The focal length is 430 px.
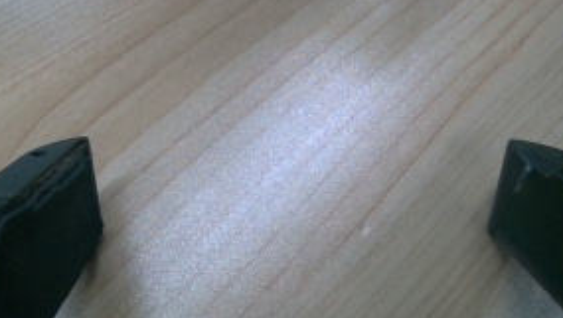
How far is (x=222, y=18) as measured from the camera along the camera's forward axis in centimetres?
12.3

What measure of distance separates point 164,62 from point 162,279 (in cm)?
5.8

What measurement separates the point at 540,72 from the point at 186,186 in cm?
10.1

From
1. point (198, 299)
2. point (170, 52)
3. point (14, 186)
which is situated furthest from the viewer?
point (170, 52)

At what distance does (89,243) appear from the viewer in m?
0.090

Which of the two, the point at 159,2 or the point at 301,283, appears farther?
the point at 159,2

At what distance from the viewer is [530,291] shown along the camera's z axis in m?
0.096

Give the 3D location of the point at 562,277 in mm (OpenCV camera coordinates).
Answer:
(47, 20, 72)

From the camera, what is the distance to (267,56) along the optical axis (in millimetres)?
119

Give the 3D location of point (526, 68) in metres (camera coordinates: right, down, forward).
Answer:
(0.068, -0.025, 0.121)

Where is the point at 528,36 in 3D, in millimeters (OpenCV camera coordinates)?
(71, -35, 125)

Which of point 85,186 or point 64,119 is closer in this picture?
point 85,186

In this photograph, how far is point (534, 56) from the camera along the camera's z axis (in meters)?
0.123

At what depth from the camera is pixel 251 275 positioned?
3.73 inches

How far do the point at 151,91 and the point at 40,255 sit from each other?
0.186 feet

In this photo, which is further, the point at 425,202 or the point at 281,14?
the point at 281,14

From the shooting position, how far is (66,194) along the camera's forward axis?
2.92 inches

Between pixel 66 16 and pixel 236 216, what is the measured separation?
3.05 inches

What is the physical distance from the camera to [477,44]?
0.124 m

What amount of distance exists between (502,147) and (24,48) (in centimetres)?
13.1

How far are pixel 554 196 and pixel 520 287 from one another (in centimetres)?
3.5

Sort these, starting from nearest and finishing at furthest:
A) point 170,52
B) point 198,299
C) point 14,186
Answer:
point 14,186 → point 198,299 → point 170,52

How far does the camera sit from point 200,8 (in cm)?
12.4
